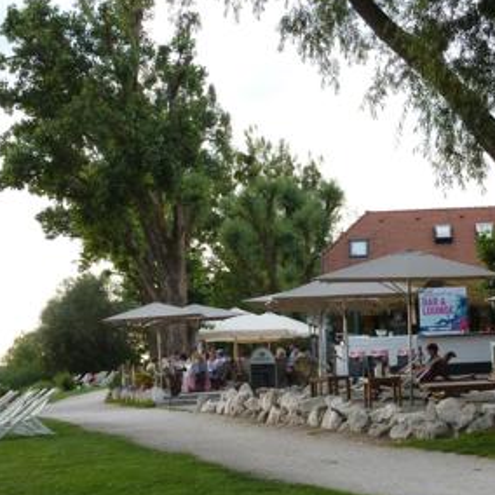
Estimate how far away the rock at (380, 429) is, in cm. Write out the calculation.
Edges: (367, 431), (389, 430)
Actual size ≈ 30.1 cm
Apparent size = √((389 − 367)² + (431 − 430)²) = 22 px
Focal length ≈ 1100 px
Depth = focal length × actual size / apparent size = 1100 × 30.1 / 22 = 1505.0 cm
